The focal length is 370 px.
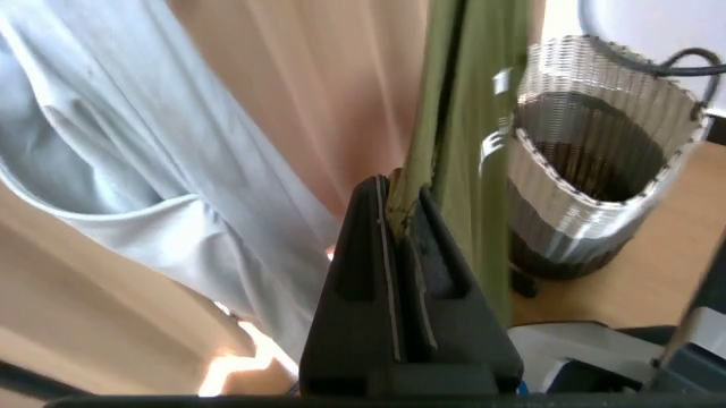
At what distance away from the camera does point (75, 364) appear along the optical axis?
632 millimetres

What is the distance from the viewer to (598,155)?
3.140 feet

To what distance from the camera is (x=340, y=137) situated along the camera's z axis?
0.795 meters

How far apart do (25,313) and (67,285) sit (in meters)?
0.061

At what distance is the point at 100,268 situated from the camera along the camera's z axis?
0.629 m

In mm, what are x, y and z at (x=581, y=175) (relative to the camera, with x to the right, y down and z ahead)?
(609, -84, 1002)

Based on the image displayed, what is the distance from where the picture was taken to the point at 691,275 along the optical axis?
0.879 metres

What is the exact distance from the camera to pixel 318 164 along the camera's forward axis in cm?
78.7

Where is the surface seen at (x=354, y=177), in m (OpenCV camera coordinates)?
(-0.012, -0.067, 0.882)

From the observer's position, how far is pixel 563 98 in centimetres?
89.4

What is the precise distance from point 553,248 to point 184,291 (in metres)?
0.778

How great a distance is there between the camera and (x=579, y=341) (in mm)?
603

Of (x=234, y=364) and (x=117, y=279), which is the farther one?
(x=234, y=364)

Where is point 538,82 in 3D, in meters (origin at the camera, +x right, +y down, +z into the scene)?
(0.411, -0.284, 0.839)

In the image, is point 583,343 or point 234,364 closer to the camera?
point 583,343

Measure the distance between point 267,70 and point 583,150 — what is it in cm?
83.6

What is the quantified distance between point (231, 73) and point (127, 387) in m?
0.650

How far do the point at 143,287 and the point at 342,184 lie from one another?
1.498ft

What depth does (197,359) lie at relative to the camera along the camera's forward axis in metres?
0.888

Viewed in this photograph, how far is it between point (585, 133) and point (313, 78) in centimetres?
72.2

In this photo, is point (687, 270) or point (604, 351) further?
point (687, 270)
